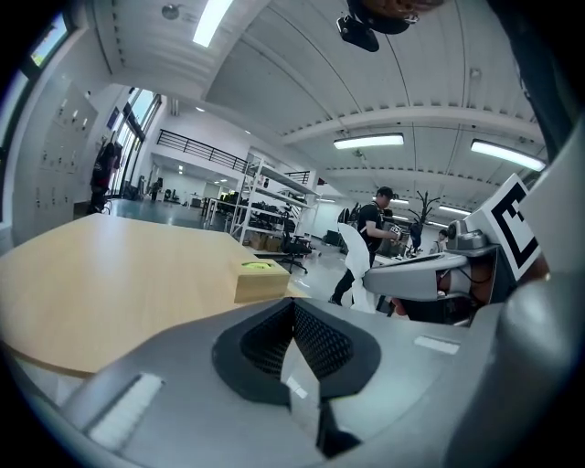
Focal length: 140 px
The spot at (261, 106) or the box seen at (262, 279), which one's closer? Reply in plain English.
Comparing the box seen at (262, 279) with the spot at (261, 106), the nearer to the camera is the box seen at (262, 279).
farther from camera: the spot at (289, 153) or the spot at (183, 267)? Reply in plain English.
Ranking the spot at (289, 153) and the spot at (183, 267) by depth, the farther comes out as the spot at (289, 153).
Quick one: depth of the spot at (294, 112)? Reply in plain English.
The range from the camera to the spot at (294, 112) is 1.96 m.
The spot at (410, 186) and the spot at (303, 288): which one is nearer to the camera? Reply in plain English.
Of the spot at (410, 186) and the spot at (303, 288), the shallower in depth is the spot at (303, 288).
i need the depth for the spot at (404, 123)
Reply in plain English.
Measured from the camera, the spot at (404, 123) is 1.38 m away.
